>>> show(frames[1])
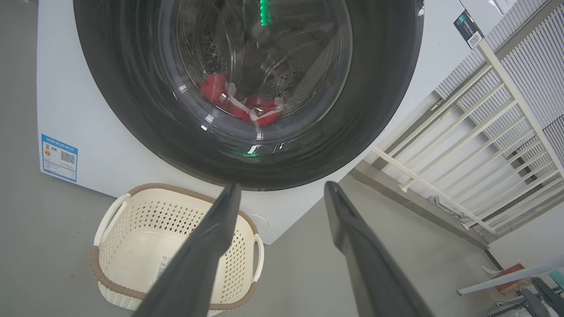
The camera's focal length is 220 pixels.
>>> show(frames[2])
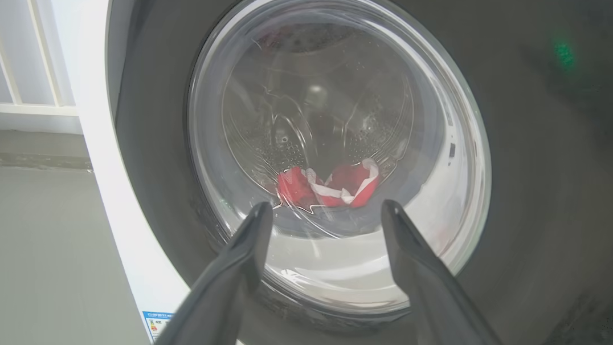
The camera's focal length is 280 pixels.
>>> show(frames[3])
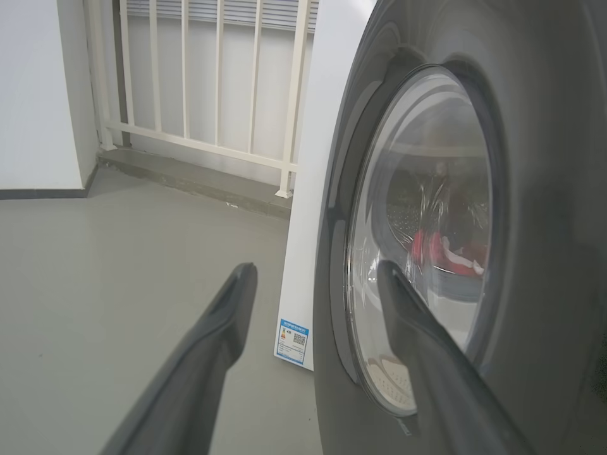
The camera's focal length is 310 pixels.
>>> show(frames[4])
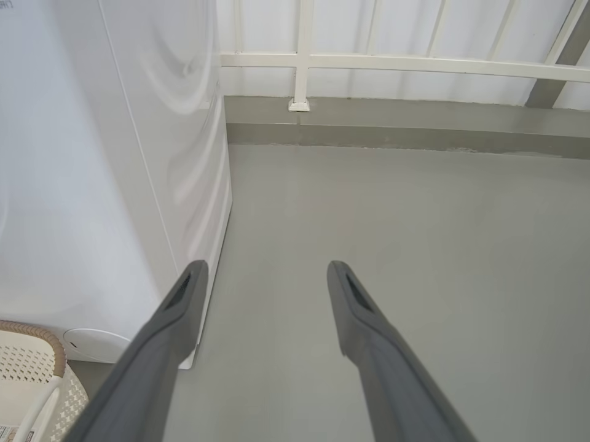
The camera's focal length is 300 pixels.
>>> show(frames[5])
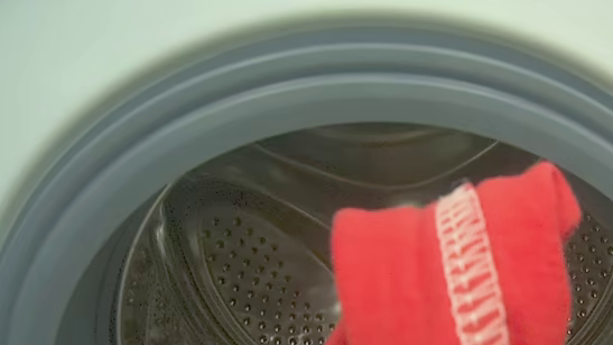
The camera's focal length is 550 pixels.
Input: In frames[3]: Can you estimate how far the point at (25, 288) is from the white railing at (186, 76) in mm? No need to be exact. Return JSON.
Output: {"answer_mm": 1038}
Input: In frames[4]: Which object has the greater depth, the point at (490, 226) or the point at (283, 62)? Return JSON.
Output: {"answer": "point at (283, 62)"}
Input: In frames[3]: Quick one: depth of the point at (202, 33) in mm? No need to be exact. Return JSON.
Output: {"answer_mm": 1348}
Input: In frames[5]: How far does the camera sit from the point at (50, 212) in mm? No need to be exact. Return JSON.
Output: {"answer_mm": 226}
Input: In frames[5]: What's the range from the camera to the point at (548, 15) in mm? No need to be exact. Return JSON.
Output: {"answer_mm": 170}
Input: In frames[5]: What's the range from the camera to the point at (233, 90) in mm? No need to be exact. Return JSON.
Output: {"answer_mm": 203}
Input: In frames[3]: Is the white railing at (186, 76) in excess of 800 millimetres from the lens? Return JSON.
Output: {"answer": true}
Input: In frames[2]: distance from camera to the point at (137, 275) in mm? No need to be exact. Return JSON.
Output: {"answer_mm": 451}
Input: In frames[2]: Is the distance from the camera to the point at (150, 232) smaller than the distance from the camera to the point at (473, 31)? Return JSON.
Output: {"answer": false}
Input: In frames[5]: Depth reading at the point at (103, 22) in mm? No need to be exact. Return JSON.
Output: {"answer_mm": 207}
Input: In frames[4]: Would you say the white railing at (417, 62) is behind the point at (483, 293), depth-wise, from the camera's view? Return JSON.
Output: {"answer": true}
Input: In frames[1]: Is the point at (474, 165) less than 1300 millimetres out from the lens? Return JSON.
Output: {"answer": false}
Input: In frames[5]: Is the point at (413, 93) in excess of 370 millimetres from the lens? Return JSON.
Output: {"answer": false}
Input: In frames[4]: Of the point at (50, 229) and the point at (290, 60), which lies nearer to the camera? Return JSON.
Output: {"answer": "point at (50, 229)"}
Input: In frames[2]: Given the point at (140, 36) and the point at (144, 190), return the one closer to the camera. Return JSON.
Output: {"answer": "point at (140, 36)"}
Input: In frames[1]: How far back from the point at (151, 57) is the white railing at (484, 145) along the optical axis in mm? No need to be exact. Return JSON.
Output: {"answer_mm": 1308}
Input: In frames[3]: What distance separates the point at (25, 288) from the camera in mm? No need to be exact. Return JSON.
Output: {"answer_mm": 861}
